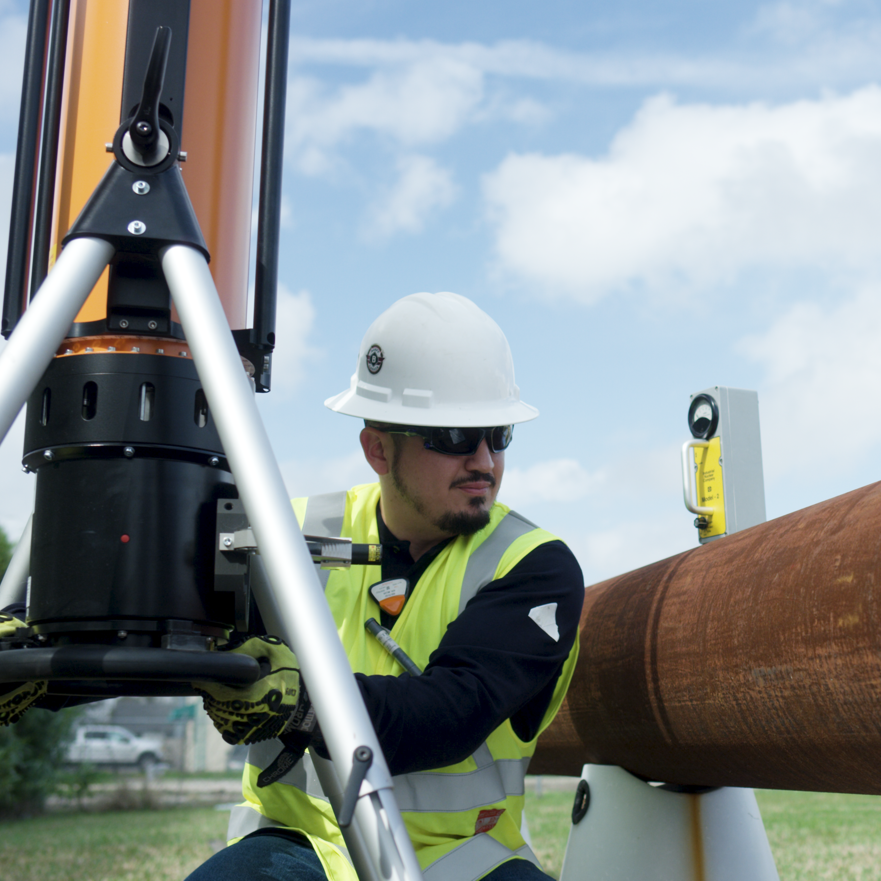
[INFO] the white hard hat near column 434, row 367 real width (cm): 24.4
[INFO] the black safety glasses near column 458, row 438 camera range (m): 2.425
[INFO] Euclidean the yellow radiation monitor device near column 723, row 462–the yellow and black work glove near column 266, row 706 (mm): 1662
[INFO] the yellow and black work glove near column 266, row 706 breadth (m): 0.111
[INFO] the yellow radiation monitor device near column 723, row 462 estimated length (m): 0.312
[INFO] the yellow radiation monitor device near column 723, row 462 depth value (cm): 325.2
